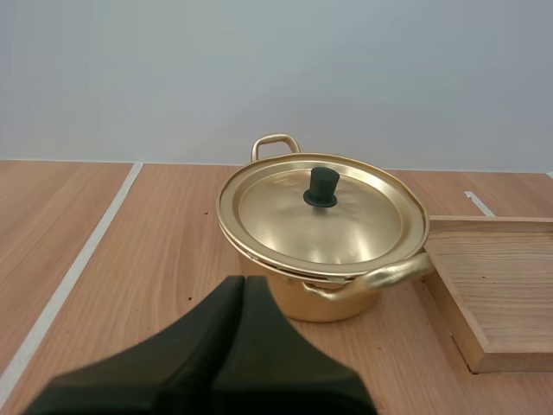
Pixel <513, 16> has a depth from the camera of 38.6 centimeters.
The depth of pixel <518, 120> is 46.3 centimeters.
Of pixel <120, 298> and pixel <300, 51>, the one with the larger depth is pixel <300, 51>.
Of pixel <162, 262> and pixel <289, 219>, the more remote from the camera is pixel <162, 262>.
The camera sees pixel <177, 296> at a depth of 28.1 centimeters.
